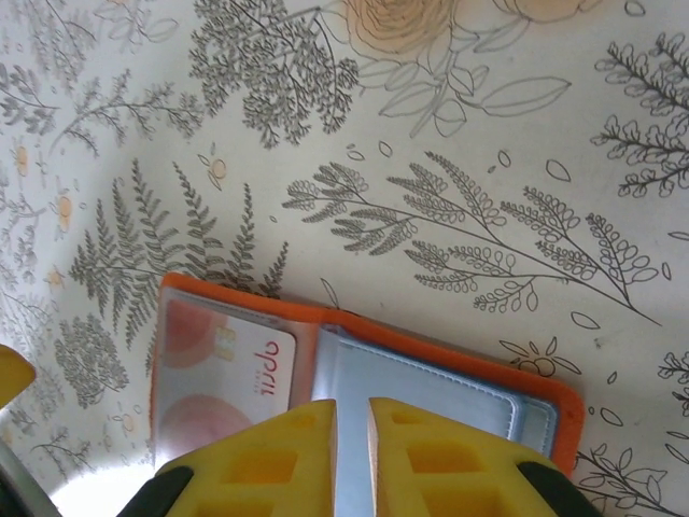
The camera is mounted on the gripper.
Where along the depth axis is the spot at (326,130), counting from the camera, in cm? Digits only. 13.6
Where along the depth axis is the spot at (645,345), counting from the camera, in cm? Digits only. 9.5
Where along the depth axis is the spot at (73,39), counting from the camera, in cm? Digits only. 21.1
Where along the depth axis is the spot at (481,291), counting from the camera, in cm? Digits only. 11.4
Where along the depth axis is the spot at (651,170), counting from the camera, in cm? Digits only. 9.2
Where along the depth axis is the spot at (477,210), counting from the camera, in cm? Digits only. 11.3
